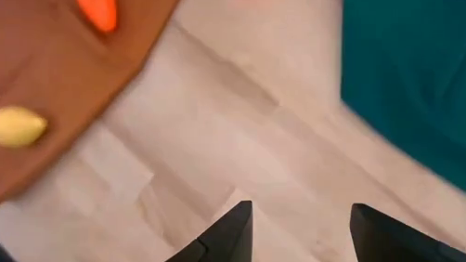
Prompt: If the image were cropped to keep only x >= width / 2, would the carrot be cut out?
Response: yes

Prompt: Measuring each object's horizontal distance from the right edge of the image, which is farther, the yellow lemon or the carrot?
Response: the yellow lemon

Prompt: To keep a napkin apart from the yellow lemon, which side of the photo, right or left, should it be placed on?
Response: right

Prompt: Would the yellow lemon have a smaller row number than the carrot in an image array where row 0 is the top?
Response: no

